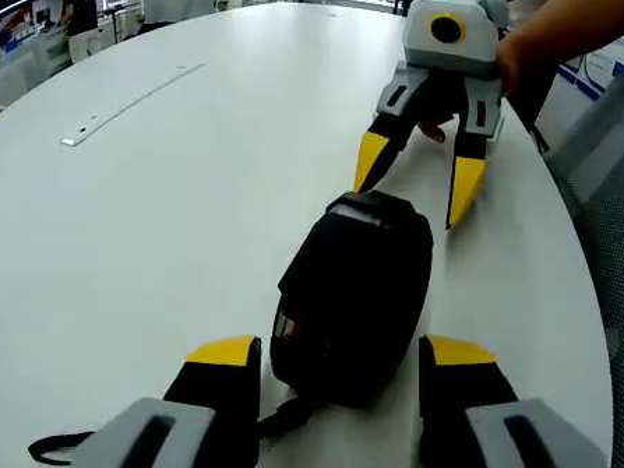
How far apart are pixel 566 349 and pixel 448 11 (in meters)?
0.254

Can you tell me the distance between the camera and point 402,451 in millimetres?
109

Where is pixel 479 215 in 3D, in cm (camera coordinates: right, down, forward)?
(14.0, -1.3, 21.9)

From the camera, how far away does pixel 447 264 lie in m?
0.186

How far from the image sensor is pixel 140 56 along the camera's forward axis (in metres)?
0.529

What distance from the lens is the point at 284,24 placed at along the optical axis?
762mm

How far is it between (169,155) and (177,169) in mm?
28

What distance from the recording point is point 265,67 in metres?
0.435

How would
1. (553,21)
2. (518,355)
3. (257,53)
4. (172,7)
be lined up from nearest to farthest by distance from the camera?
(518,355) < (553,21) < (257,53) < (172,7)

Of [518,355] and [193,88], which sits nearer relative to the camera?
[518,355]

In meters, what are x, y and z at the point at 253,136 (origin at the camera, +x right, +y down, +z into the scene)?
(-0.061, -0.096, 0.280)

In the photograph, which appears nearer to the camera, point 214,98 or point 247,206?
point 247,206

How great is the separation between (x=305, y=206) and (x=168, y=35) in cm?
88.4

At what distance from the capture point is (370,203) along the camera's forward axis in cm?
9.9

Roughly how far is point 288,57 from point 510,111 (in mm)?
426

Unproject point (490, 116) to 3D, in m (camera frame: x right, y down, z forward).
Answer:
(0.132, -0.086, 0.177)

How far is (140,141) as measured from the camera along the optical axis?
0.890 feet

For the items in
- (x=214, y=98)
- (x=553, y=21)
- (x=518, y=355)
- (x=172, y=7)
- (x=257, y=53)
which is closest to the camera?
(x=518, y=355)

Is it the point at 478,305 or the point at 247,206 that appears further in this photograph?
the point at 247,206

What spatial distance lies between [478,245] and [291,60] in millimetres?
454

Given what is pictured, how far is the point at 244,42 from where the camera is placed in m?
0.570

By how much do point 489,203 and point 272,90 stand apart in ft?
1.005

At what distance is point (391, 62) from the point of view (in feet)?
1.686
